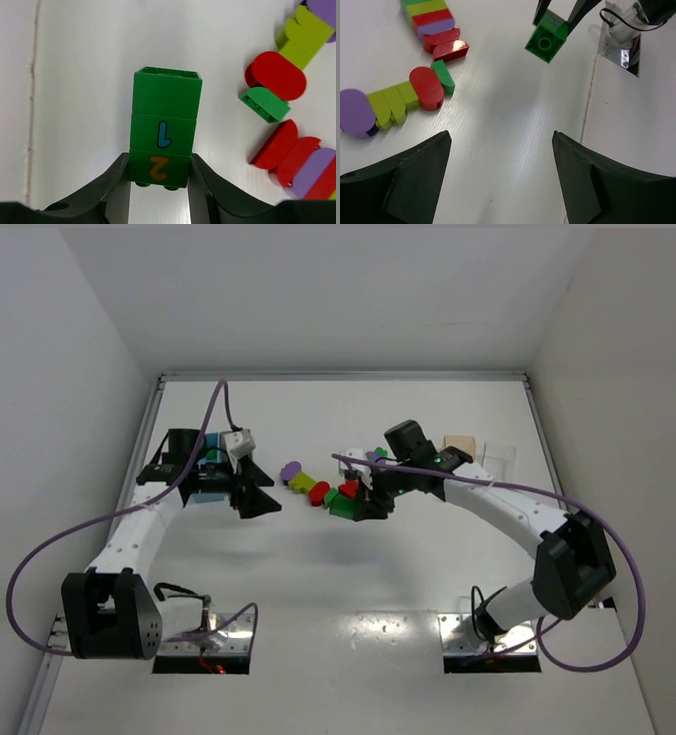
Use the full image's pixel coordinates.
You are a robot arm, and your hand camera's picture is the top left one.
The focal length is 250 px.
Q1. How far should the jaws open to grab the red brick near [276, 74]? Round it. Tell me briefly.
A1. About 0.04 m across.

Q2. Can you estimate how far the small green brick near [266, 104] is from the red brick near [276, 74]? Round it. Tell me briefly.
A2. Best guess: 0.04 m.

Q3. In the real world, how long is the red brick near [276, 74]? Round it. Tell me briefly.
A3. close to 0.06 m

